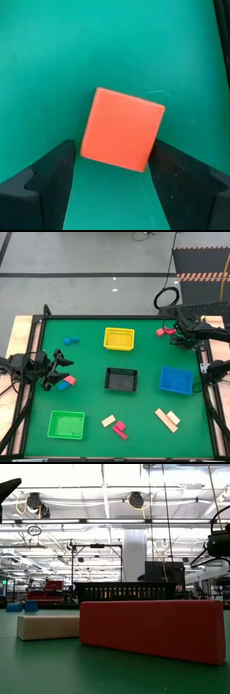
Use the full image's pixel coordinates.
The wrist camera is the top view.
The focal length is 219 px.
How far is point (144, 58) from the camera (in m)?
0.10
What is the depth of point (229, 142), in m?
0.10
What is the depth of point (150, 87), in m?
0.10
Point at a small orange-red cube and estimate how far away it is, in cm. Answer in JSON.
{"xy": [123, 128], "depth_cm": 8.9}
